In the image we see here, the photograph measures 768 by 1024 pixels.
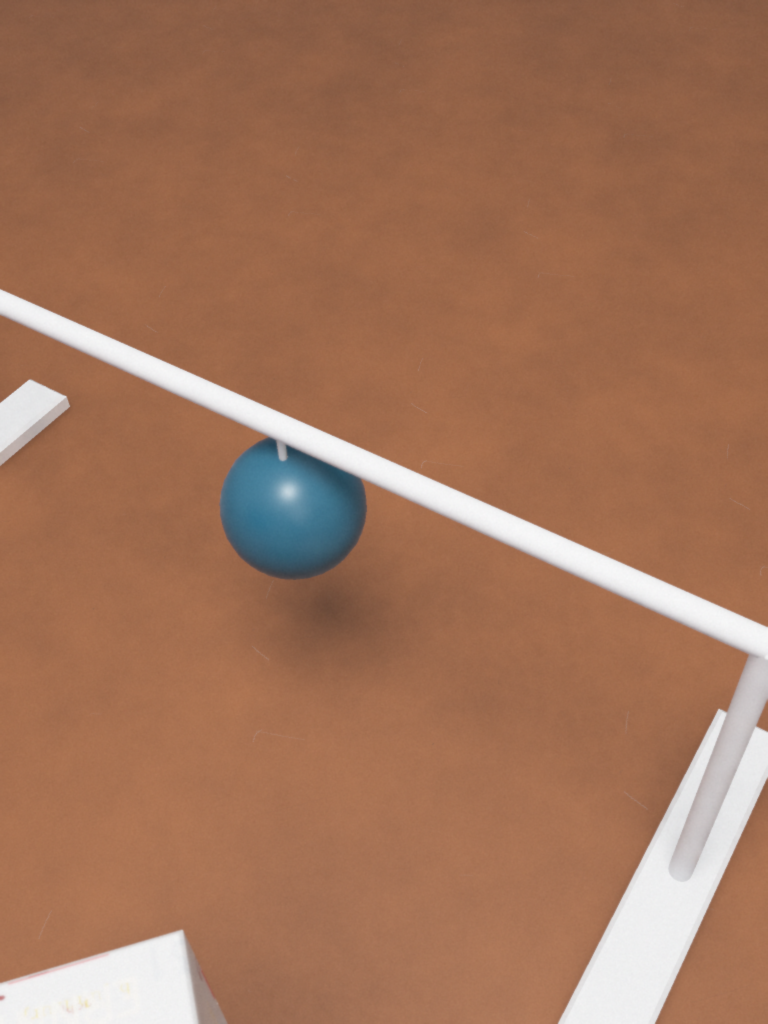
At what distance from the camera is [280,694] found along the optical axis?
51.5 centimetres

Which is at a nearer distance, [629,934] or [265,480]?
[265,480]

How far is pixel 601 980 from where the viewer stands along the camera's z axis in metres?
0.413

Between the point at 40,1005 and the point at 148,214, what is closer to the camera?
the point at 40,1005

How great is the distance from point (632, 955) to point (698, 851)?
0.156ft

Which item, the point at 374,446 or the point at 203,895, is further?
the point at 374,446

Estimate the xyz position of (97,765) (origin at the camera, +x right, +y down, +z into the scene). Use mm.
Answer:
(-130, 115, 494)

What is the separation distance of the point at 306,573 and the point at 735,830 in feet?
0.684

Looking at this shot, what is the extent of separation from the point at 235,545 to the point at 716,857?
23.2cm

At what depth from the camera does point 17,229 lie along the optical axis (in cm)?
77.8

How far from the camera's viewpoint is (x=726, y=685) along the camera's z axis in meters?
0.509

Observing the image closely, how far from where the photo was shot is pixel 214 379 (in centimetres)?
66.4

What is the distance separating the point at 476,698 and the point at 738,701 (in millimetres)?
186

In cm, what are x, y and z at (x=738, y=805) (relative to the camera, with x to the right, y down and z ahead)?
(14.8, 12.3, 45.7)

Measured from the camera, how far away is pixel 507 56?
36.16 inches

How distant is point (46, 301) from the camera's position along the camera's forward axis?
2.366 ft

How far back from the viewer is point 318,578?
560 mm

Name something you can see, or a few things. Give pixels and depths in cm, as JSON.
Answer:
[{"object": "ball", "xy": [291, 511], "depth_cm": 39.4}]
